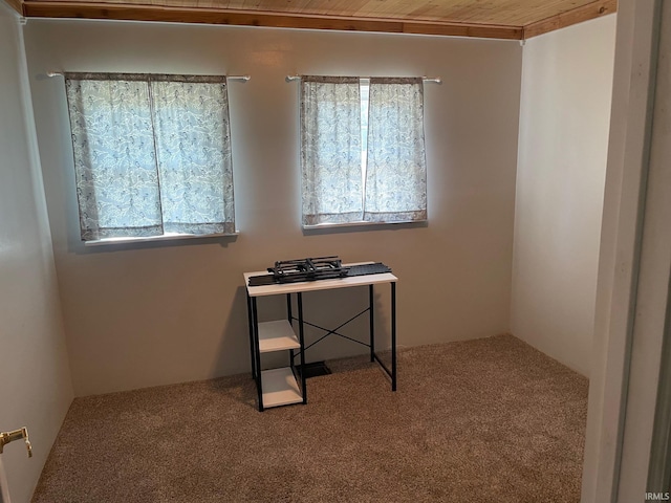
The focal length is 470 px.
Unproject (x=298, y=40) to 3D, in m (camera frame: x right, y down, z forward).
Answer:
(-0.25, -1.43, 3.18)

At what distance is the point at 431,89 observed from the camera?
3492 mm

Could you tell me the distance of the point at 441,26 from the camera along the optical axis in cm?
342

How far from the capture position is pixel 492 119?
3670 millimetres

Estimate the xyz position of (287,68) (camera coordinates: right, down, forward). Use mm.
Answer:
(-323, -1239, 3189)

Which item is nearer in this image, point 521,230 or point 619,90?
point 619,90

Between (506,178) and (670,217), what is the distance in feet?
11.3

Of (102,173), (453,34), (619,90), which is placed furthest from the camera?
(453,34)

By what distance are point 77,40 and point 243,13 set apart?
3.33 ft

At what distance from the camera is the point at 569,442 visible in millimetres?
2576

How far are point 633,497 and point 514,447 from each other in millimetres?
2111

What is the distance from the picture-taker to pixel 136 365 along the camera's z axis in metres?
3.26

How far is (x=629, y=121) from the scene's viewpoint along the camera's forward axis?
23.6 inches

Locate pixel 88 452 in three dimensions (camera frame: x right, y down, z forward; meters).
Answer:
(-1.37, 1.11, 2.61)

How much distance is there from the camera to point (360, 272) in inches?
125

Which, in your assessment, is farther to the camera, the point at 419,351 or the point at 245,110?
the point at 419,351

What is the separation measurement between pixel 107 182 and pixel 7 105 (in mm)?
671

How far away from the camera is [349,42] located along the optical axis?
129 inches

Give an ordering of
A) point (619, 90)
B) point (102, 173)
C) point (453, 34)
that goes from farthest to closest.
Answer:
point (453, 34) > point (102, 173) > point (619, 90)

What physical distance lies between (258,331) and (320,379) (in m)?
0.61

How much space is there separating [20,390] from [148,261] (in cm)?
111

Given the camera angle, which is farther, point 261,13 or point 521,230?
point 521,230

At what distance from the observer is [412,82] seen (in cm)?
338
